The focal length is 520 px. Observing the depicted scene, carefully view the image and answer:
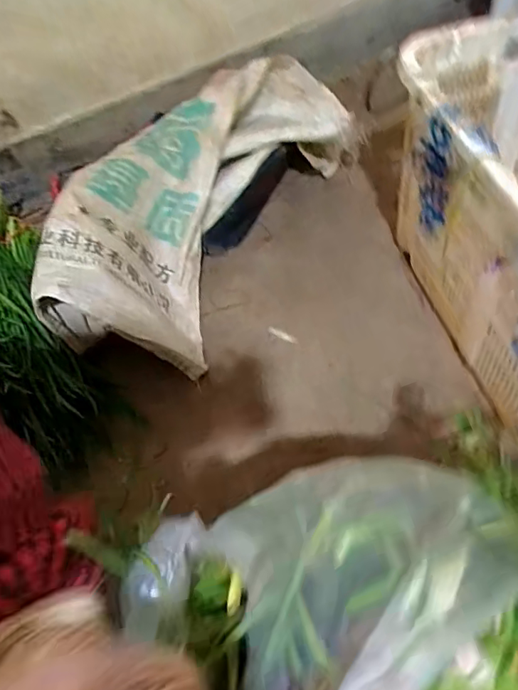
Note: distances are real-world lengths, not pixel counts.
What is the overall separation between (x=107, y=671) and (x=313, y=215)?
88.6 cm

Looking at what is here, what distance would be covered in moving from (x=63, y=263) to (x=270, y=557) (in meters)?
0.587

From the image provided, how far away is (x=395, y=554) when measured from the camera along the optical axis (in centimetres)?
31.6

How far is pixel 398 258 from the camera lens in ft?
3.031

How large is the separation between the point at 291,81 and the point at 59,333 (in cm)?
59.2

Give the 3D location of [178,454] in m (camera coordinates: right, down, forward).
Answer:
(-0.126, 0.171, 0.816)

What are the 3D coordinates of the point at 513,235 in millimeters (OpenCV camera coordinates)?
(293, -127, 604)

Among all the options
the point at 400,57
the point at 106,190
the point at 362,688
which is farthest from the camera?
the point at 106,190

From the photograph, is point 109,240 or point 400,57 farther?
point 109,240

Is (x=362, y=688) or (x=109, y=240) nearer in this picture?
(x=362, y=688)

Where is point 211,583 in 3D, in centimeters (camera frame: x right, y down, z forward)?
(-3.0, 15.3, 33.7)

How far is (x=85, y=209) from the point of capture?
0.819m

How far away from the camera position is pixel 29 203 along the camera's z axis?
1.048m

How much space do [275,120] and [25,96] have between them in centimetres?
45.0

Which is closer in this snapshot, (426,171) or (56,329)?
(426,171)

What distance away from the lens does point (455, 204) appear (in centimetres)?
69.6

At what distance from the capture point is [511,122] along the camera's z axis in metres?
0.865

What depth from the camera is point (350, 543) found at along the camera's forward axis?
12.84 inches

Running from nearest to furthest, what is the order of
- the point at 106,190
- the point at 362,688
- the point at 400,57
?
the point at 362,688, the point at 400,57, the point at 106,190

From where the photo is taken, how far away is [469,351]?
31.26 inches

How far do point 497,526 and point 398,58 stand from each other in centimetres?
63.0

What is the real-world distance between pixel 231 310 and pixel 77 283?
0.914 ft

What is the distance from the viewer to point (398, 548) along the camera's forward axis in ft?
1.044
